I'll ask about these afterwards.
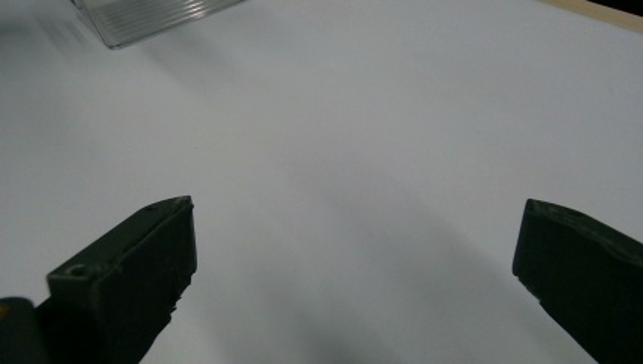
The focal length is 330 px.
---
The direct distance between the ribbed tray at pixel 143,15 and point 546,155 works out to 15 in.
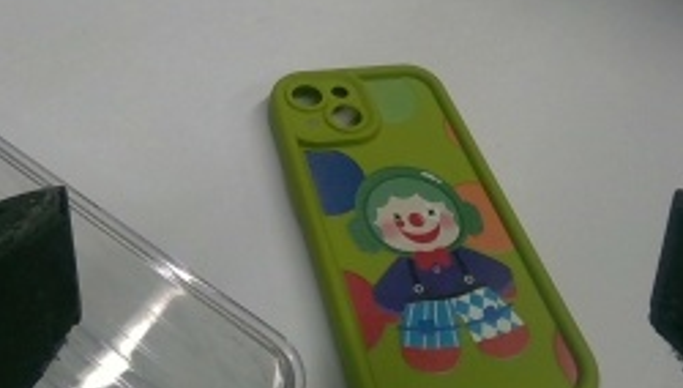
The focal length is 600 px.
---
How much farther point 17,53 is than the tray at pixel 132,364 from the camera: 3 in.
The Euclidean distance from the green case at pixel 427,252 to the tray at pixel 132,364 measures 4 in.
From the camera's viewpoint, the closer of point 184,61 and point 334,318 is point 334,318.
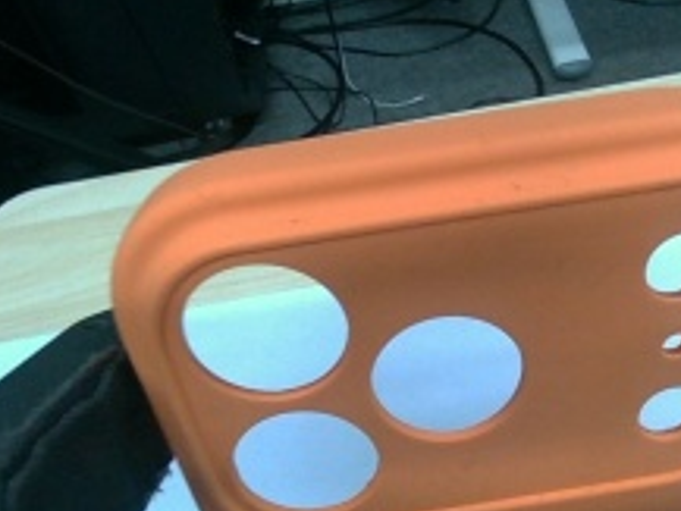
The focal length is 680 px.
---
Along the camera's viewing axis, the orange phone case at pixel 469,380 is 8 in out.
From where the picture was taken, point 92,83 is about 46 in away.
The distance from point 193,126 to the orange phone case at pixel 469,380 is 44 in.
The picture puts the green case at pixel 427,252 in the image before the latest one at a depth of 8 in.
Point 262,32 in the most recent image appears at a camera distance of 57 in.
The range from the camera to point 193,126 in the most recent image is 50 in.
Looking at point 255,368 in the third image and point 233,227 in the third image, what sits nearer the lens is point 233,227 in the third image.
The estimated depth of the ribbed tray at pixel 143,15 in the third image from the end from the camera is 13 in.
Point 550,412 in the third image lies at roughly 3 in from the camera.
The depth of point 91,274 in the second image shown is 7 in.
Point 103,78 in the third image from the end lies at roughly 11 in from the camera.
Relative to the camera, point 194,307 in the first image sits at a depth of 6 in.
